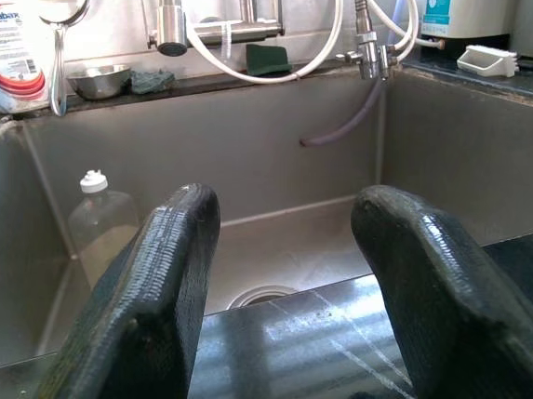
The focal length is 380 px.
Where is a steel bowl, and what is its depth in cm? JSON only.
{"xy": [95, 83], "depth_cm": 47.2}
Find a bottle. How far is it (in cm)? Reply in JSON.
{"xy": [103, 222], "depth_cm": 44.0}
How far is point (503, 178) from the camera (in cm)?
38.7
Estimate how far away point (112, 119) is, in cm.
49.4
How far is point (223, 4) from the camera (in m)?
0.527
